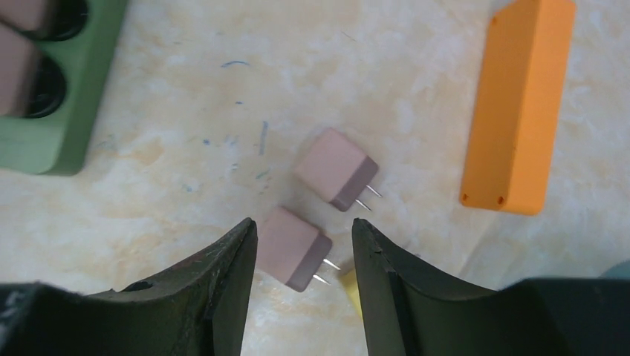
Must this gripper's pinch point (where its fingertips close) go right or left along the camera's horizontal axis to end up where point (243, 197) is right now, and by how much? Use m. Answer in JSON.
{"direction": "left", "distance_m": 0.047}

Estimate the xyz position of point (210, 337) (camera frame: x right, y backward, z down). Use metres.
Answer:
(-0.026, -0.080, 0.039)

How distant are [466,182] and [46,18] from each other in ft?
0.952

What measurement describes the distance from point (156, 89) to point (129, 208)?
82 mm

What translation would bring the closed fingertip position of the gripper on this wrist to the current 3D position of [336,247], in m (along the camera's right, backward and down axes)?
(0.020, -0.091, 0.030)

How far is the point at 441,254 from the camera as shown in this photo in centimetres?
25.7

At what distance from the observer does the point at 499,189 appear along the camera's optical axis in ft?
0.731

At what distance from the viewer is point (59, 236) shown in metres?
0.204

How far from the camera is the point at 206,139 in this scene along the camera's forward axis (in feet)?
0.726

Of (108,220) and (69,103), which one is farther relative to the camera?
(108,220)

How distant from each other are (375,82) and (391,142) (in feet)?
0.154

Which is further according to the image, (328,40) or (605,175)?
(605,175)

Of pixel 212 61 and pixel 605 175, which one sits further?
pixel 605 175

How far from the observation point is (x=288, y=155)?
0.763 ft

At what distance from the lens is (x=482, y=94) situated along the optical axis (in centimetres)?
25.7

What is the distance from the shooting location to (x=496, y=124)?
0.773 ft

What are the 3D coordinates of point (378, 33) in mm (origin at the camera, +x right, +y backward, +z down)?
(49, -246, -113)

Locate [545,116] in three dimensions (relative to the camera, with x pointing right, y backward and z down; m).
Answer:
(0.159, -0.220, -0.044)

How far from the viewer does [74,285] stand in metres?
0.206

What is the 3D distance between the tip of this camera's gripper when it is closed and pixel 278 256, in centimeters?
6.5

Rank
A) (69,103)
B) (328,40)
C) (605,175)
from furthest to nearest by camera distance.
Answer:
(605,175) → (328,40) → (69,103)

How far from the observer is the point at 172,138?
0.712ft

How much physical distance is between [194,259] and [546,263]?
30.4 centimetres

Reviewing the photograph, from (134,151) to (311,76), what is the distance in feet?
0.435

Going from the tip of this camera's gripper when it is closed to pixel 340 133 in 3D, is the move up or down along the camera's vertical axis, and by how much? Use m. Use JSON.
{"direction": "up", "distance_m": 0.056}

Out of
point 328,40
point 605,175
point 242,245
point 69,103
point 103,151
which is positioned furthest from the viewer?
point 605,175

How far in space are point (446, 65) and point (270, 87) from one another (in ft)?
0.471
